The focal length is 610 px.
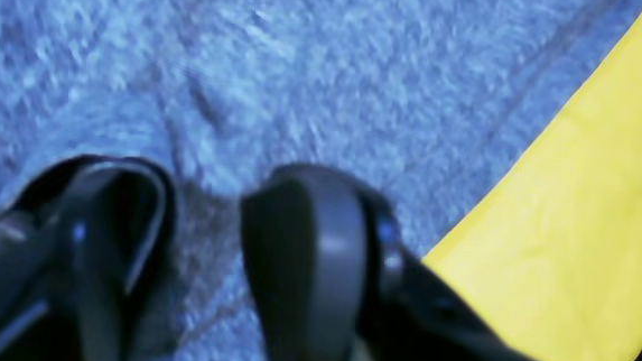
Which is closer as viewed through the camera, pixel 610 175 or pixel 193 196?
pixel 193 196

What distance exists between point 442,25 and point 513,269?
9.7cm

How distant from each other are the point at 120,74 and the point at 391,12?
0.10 m

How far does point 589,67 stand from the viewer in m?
0.30

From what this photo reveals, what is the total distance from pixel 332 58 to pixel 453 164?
0.204 ft

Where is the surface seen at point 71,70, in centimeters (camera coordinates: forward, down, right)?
(15.4, -2.9, -6.5)

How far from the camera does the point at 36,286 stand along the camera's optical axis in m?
0.08

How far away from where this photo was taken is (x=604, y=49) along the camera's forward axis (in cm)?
30.5

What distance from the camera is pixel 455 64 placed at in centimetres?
24.4

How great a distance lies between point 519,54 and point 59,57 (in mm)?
185

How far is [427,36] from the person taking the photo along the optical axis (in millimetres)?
237

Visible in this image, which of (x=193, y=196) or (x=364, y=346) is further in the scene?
(x=193, y=196)

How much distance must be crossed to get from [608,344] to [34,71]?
0.850ft

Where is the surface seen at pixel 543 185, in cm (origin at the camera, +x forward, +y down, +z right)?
(26.9, 0.3, 8.9)

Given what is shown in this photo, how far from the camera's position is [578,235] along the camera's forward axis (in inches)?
11.02

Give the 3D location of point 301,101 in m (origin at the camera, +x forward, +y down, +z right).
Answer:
(0.198, -0.024, -0.007)

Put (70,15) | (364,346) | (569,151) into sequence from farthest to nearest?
1. (569,151)
2. (70,15)
3. (364,346)

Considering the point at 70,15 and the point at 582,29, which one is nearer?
the point at 70,15

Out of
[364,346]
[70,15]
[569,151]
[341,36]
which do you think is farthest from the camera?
[569,151]

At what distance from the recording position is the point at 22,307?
0.251 ft

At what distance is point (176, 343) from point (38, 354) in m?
0.08

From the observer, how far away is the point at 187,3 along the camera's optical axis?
0.584 ft

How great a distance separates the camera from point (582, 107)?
11.45 inches
